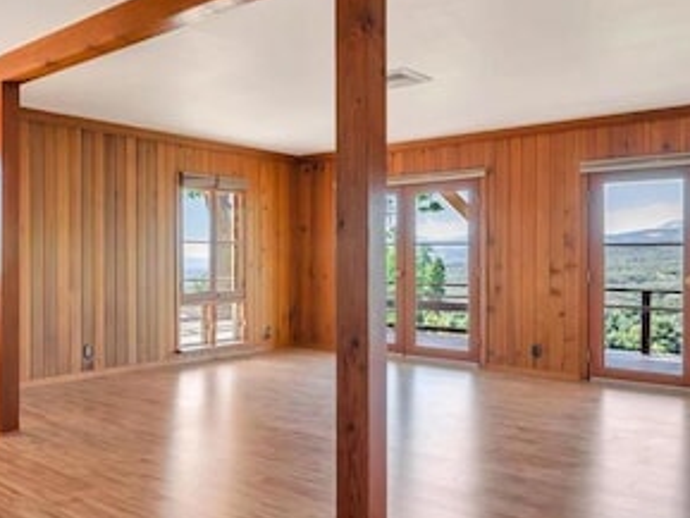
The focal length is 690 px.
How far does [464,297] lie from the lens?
27.5ft

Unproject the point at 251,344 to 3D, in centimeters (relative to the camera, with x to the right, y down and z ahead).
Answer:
(-122, 109, 873)

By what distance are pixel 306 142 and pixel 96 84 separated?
3.51m

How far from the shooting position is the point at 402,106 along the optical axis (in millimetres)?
6532

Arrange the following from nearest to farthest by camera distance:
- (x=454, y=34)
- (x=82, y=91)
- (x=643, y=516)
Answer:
(x=643, y=516), (x=454, y=34), (x=82, y=91)

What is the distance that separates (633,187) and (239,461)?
16.6 feet

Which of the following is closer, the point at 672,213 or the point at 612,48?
the point at 612,48

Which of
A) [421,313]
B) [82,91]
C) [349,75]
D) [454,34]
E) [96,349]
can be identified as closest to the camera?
[349,75]

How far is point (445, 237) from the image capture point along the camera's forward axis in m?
8.49

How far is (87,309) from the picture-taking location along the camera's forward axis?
21.6ft

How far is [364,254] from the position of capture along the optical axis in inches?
106

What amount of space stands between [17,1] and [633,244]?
19.8ft

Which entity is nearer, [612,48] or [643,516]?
[643,516]

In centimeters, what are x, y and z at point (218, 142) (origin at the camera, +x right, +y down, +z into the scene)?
(-153, -138, 810)

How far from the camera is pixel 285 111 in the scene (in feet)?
21.6

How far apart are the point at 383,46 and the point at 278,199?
21.9ft

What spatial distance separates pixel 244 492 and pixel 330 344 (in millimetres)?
5840

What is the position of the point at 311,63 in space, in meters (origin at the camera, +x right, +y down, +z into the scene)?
(-0.28, -1.37, 4.99)

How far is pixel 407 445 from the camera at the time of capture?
15.2 ft

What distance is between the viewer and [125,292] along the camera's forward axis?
7.03 meters

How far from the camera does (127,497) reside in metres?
3.26

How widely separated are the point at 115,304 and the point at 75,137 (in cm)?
176
